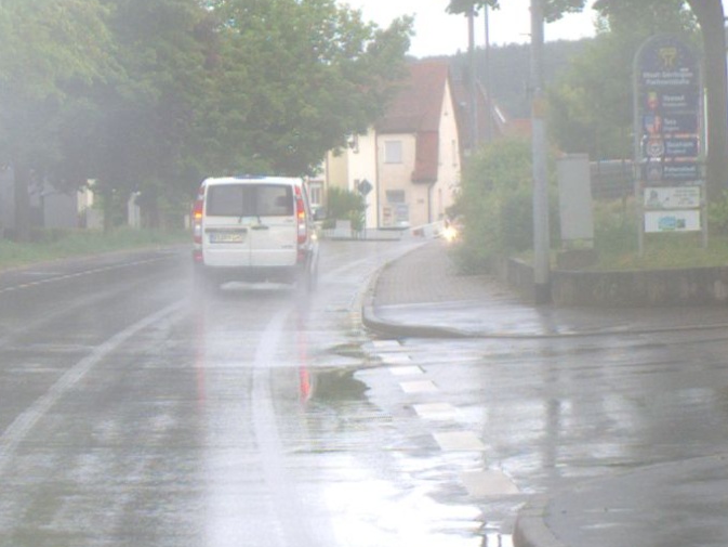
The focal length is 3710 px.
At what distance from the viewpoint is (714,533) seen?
15605 millimetres

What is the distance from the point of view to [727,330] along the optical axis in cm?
3503

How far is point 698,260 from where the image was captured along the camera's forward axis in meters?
39.9

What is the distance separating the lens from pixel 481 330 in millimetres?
38330

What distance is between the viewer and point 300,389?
57.3 metres

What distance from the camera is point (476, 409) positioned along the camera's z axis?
83.0 ft

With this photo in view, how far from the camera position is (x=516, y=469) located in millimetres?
20124

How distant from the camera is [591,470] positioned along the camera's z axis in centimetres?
2017
